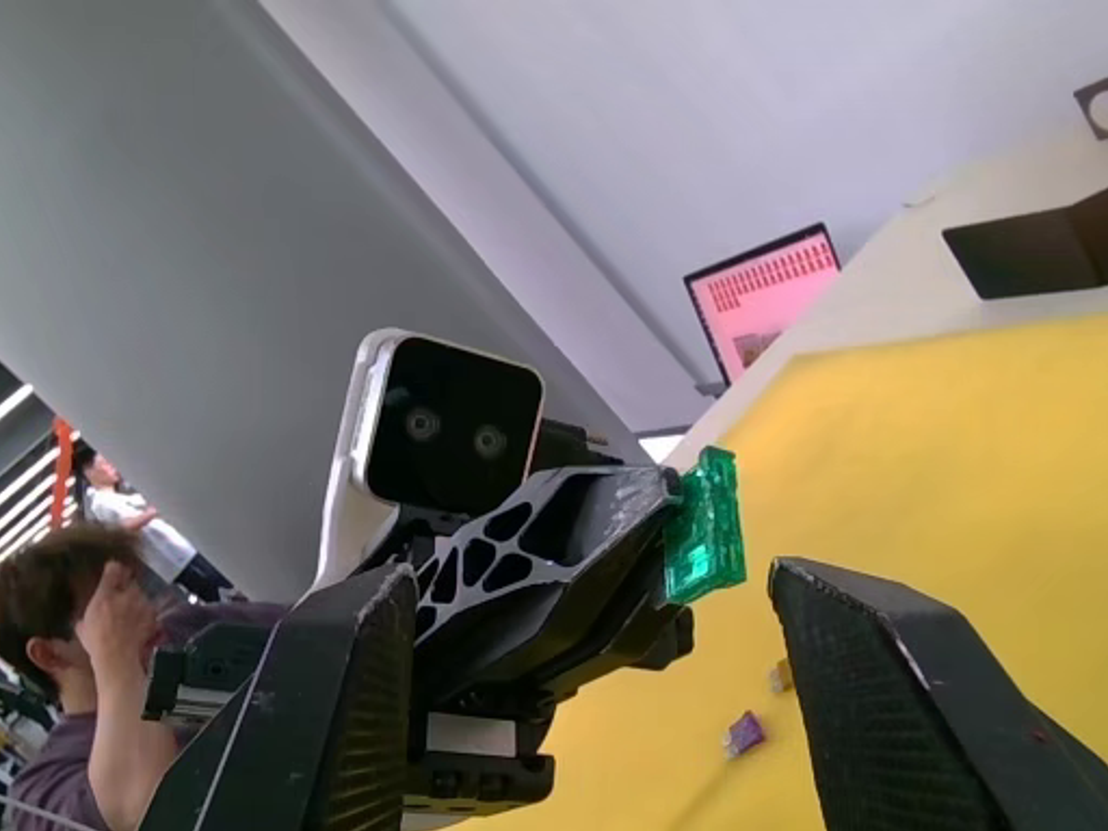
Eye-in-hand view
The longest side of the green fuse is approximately 0.7 inches.
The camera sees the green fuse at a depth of 4.1 inches.
